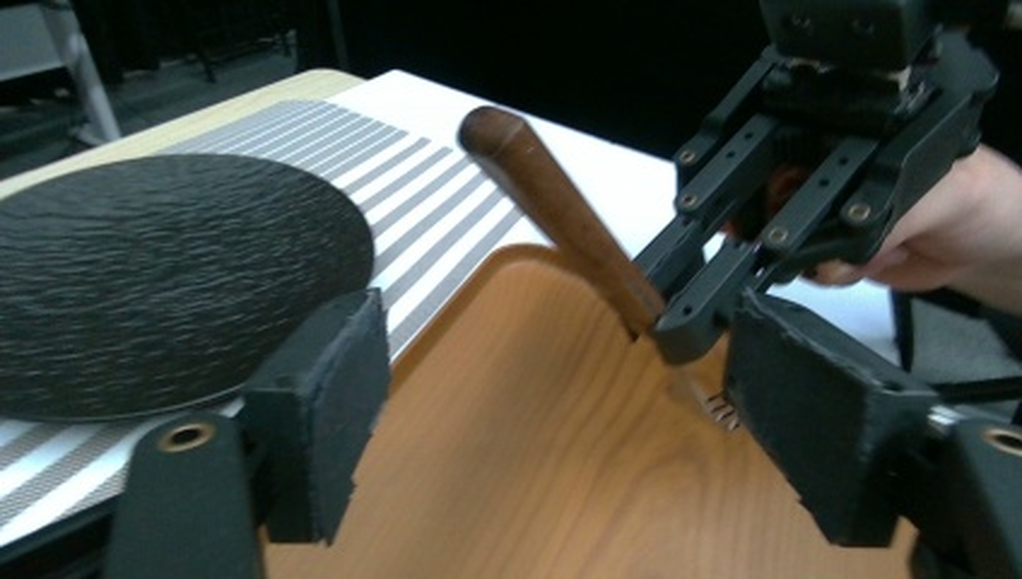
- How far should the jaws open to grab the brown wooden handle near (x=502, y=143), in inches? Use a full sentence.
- A grasp on the brown wooden handle near (x=502, y=143) requires a jaw opening of about 0.4 in.
